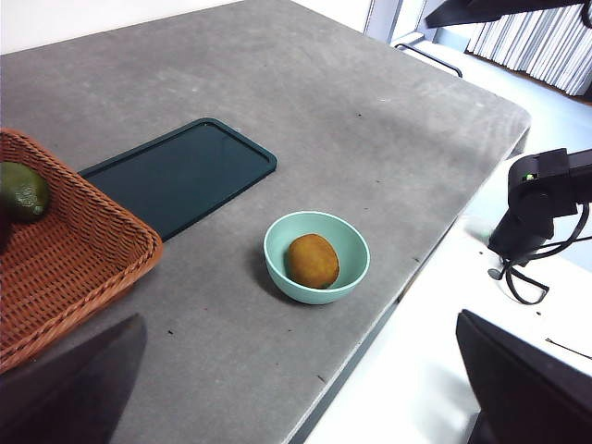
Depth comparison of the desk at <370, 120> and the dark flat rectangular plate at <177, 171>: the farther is the desk.
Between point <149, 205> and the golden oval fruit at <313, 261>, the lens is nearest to the golden oval fruit at <313, 261>.
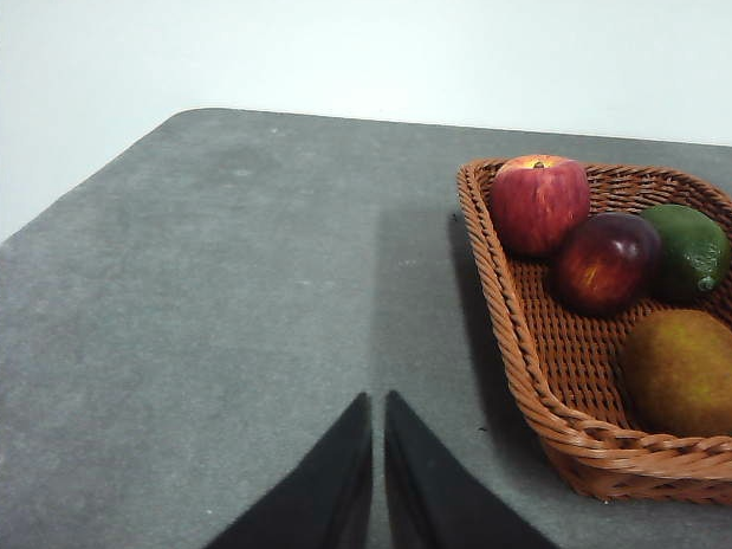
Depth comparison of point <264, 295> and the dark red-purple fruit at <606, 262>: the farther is point <264, 295>.
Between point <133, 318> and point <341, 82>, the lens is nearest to point <133, 318>.
